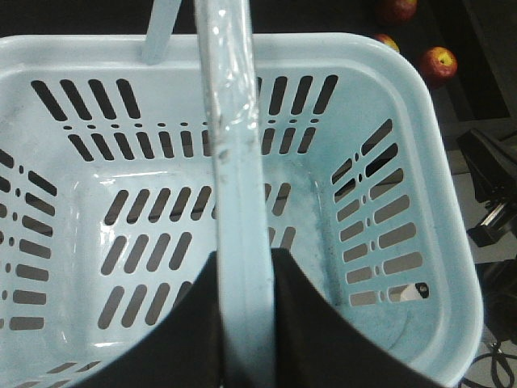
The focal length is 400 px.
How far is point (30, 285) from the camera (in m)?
0.268
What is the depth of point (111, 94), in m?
0.246
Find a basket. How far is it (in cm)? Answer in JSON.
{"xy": [108, 214], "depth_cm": 33.2}
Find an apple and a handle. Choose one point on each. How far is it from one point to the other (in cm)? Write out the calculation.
Apple: at (399, 14), depth ≈ 74.7 cm
Handle: at (245, 267), depth ≈ 7.0 cm
Gap in the image plane ≈ 42.4 cm
Depth gap = 74.7 - 7.0 = 67.7 cm
Total distance = √(gap in the image plane² + depth gap²) = √(42.4² + 67.7²) = 79.9 cm
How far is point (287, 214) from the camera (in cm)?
34.7
